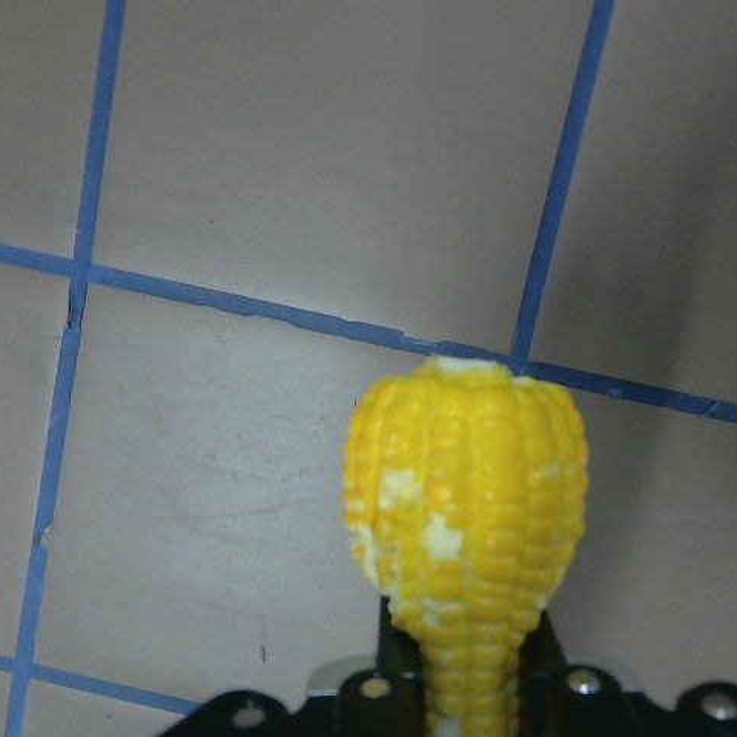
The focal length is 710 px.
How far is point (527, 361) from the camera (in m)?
0.374
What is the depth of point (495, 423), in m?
0.128
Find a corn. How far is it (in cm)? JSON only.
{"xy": [464, 459], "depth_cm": 12.5}
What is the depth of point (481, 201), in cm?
36.2
